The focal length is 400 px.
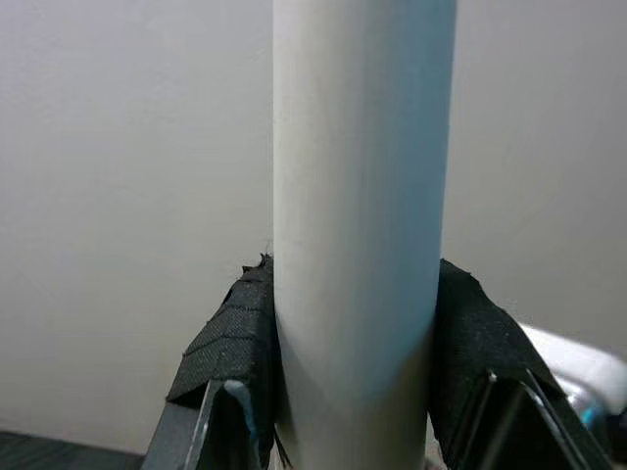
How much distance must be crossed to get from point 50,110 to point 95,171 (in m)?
0.066

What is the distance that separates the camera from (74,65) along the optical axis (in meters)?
0.365

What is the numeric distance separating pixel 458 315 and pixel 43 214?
1.461 ft

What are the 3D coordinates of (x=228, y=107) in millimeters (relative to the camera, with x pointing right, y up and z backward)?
(-83, 119, -377)

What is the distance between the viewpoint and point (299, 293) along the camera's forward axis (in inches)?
2.72

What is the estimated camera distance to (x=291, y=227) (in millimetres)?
69

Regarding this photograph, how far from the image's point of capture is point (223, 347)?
0.215ft

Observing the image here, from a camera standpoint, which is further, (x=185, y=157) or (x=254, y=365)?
(x=185, y=157)

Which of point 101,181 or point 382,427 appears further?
point 101,181

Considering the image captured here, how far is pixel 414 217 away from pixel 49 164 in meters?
0.428

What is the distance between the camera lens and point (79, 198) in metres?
0.397

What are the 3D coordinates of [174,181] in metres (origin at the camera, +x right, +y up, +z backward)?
(-0.139, 0.052, -0.394)

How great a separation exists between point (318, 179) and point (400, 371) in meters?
0.036

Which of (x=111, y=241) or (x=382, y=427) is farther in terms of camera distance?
(x=111, y=241)

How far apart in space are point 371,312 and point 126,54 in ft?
1.277

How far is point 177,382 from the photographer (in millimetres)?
62

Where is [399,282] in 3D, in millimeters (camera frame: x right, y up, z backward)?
(13, -8, -67)

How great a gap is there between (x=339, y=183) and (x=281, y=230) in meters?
0.014

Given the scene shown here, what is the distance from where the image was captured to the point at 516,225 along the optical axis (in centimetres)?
41.7

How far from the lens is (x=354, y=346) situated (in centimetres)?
6.8

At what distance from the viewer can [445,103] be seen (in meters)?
0.065
